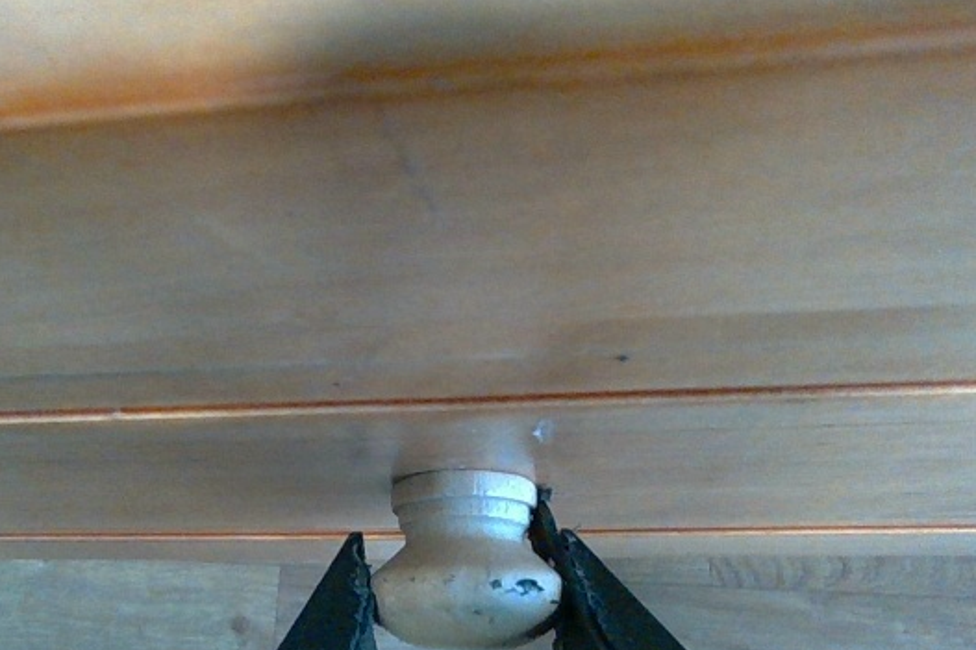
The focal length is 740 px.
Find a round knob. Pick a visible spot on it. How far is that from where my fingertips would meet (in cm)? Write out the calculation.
Where the fingertips would meet: pixel (442, 552), depth ≈ 10.0 cm
Round knob: pixel (465, 584), depth ≈ 8.4 cm
Ahead = object depth − fingertip depth = 8.4 − 10.0 = -1.6 cm
Right of the fingertips ≈ 0.1 cm
Down from the fingertips ≈ 0.0 cm
Total distance = √(ahead² + right² + down²) = √((-1.6)² + 0.1² + 0.0²) = 1.6 cm
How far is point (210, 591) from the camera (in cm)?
43.3
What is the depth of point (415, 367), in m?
0.061
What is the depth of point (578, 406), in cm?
6.7
